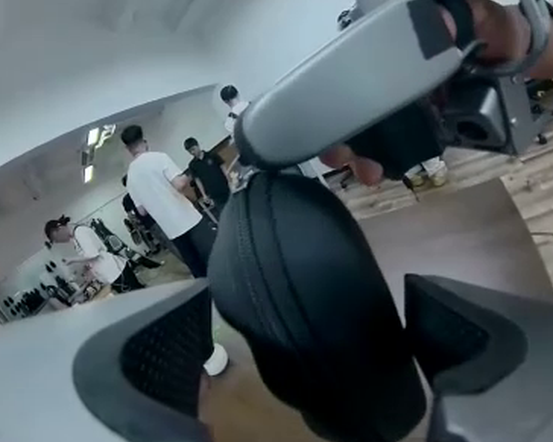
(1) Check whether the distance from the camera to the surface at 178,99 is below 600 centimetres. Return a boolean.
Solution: true
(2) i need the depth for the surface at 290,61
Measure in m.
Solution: 2.414
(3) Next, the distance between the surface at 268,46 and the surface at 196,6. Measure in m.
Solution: 1.172
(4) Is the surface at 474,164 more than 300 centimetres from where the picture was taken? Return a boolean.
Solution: false
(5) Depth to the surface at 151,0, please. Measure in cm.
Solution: 185.4
